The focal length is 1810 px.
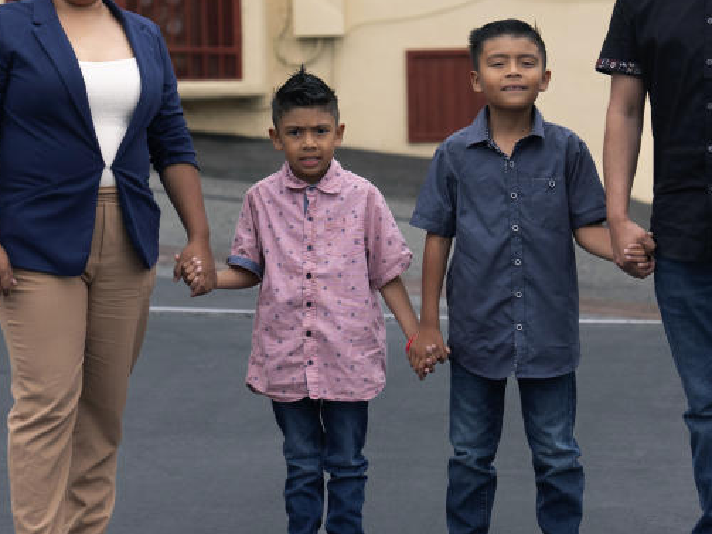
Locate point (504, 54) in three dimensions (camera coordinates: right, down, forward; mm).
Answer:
(411, -587, 4976)

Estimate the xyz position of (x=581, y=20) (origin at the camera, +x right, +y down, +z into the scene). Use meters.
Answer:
(2.30, -2.52, 18.39)

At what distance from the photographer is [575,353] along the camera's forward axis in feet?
16.5

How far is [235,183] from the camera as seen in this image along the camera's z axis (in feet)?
55.5

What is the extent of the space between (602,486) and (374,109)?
1247 centimetres

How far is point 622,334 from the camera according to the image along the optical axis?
417 inches

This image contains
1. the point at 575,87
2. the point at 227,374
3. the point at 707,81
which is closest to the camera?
the point at 707,81

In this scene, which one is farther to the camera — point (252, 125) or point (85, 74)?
point (252, 125)

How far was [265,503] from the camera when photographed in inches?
249

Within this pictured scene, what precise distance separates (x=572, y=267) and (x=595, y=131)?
45.0 ft

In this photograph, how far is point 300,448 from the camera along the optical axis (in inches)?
201

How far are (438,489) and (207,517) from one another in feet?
2.97

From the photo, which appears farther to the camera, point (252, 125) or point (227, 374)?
point (252, 125)

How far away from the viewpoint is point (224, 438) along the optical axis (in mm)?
7544

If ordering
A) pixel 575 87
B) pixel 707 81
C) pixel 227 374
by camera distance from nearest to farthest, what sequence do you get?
1. pixel 707 81
2. pixel 227 374
3. pixel 575 87

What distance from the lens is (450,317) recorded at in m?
5.13

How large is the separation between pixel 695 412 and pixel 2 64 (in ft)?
6.82

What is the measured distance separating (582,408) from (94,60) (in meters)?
3.92

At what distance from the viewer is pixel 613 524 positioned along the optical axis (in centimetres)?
596

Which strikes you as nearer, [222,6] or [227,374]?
[227,374]

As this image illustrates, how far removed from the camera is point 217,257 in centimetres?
1403

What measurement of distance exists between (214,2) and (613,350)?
960 centimetres

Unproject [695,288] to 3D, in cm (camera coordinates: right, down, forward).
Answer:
(91, 6, 483)
